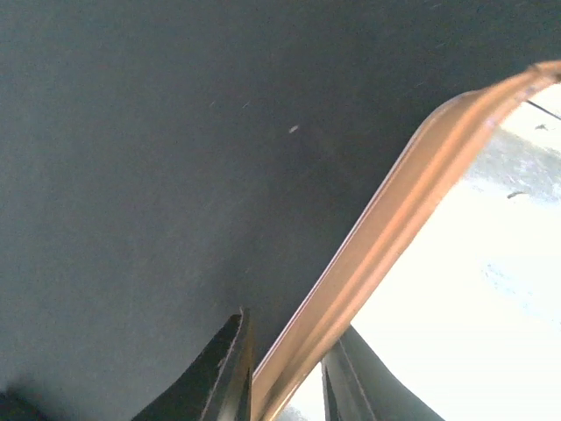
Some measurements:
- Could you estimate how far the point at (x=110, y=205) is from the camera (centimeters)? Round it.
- 15 centimeters
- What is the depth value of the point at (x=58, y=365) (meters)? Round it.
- 0.19 meters
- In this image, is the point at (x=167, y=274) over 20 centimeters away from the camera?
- no
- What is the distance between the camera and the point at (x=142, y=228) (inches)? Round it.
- 6 inches
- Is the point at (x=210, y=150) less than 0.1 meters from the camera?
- no
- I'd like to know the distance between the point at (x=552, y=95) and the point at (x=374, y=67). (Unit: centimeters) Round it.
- 5 centimeters
